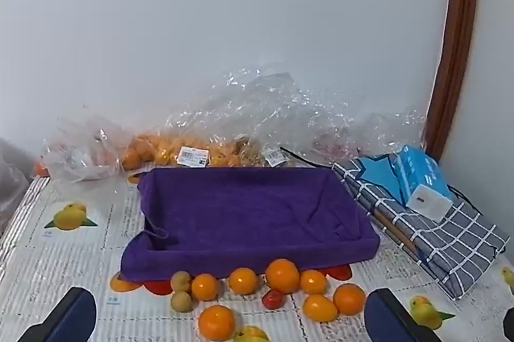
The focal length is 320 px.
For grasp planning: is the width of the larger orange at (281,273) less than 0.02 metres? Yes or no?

no

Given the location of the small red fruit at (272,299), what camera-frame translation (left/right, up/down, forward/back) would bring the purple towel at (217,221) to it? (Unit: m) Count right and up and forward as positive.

0.070, -0.082, -0.128

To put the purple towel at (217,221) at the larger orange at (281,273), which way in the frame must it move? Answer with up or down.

down

